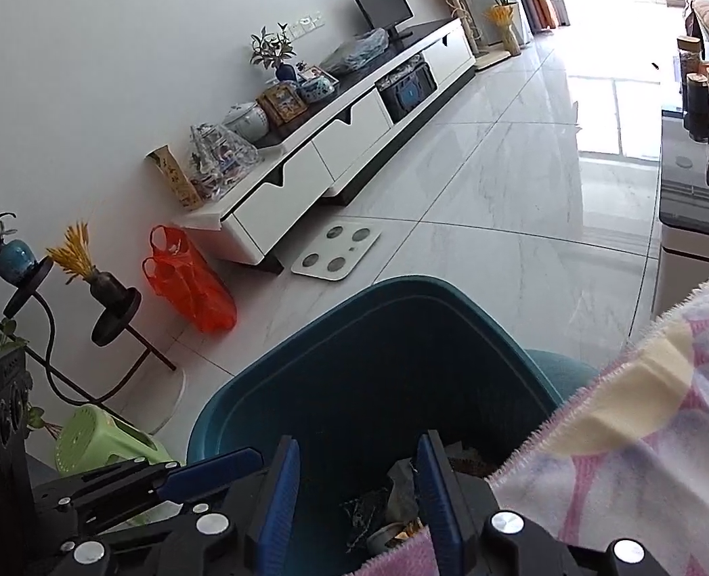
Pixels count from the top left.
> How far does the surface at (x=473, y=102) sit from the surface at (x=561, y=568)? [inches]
92in
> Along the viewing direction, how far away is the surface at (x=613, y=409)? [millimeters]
101mm
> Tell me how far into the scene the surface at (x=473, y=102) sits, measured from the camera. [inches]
81in
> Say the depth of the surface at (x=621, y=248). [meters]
1.01m
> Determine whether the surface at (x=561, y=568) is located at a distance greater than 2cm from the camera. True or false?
True
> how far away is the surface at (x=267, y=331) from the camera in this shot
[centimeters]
138cm
